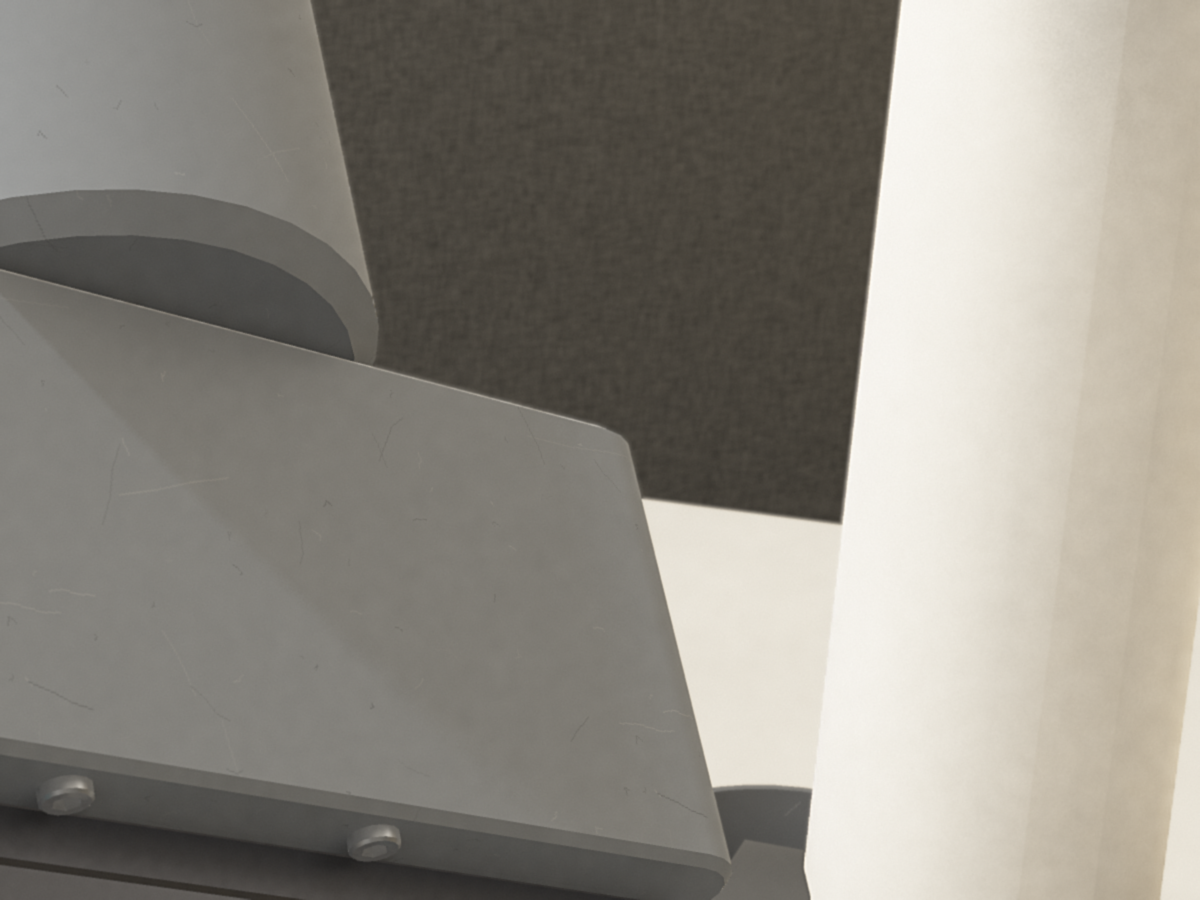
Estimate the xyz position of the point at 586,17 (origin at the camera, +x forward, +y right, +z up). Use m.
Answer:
(3.613, -0.013, 0.421)

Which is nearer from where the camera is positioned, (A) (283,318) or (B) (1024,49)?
(A) (283,318)

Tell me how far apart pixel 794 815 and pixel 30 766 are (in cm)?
75.3

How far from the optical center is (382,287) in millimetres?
3603

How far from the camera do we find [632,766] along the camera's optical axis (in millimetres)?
362

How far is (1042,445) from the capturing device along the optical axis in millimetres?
639

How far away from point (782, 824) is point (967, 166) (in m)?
0.447

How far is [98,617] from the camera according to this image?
1.065 ft

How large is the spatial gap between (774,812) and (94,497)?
73.7 cm

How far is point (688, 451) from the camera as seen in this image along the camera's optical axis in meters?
3.832

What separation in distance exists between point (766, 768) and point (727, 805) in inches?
10.36

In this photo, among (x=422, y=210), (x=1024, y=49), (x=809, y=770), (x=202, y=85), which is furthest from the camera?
(x=422, y=210)

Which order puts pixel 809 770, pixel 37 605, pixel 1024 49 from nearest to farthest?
1. pixel 37 605
2. pixel 1024 49
3. pixel 809 770

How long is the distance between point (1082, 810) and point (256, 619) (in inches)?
13.35

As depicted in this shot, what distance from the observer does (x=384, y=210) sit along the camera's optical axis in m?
3.577

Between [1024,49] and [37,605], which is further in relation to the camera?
[1024,49]

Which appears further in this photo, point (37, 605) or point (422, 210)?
point (422, 210)

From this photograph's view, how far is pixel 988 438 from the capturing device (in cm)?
64.0

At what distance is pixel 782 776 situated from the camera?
1309 mm

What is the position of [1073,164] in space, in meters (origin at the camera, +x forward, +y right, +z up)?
(0.630, 0.080, 0.049)

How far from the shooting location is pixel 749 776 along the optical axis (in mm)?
1308

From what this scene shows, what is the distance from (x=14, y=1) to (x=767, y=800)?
729 mm

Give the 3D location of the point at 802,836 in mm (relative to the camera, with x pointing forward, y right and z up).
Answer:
(1056, 58, -110)
